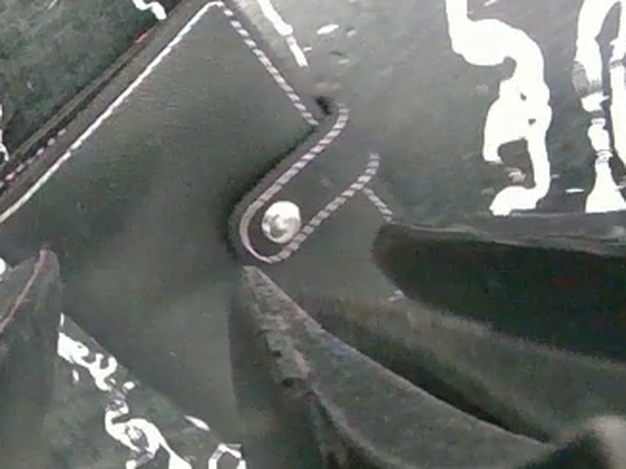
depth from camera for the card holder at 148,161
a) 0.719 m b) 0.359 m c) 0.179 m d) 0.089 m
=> c)
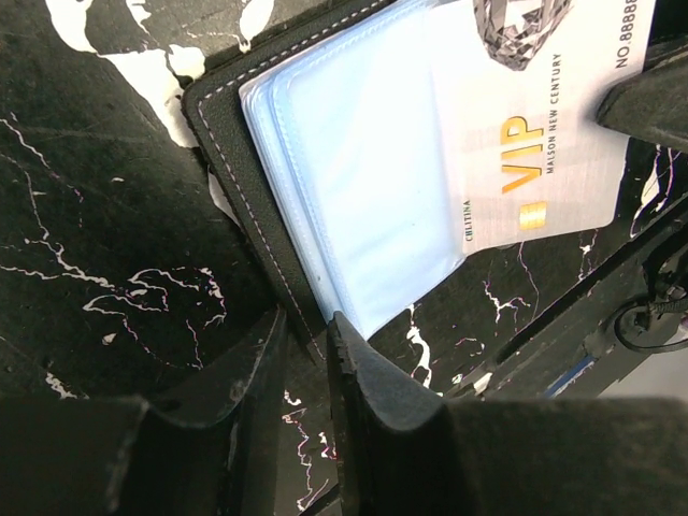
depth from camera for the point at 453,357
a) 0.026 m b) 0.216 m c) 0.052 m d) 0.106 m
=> b)
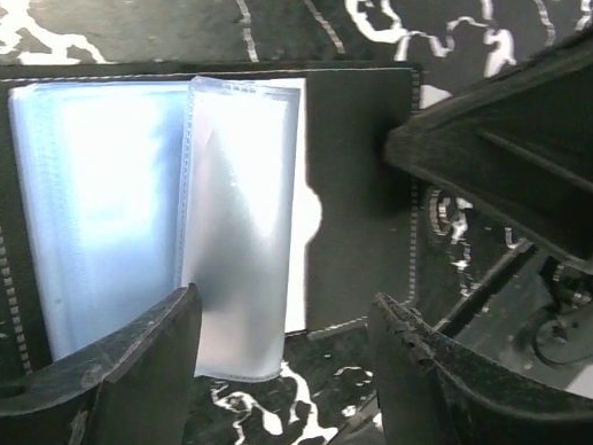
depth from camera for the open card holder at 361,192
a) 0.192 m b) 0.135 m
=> a)
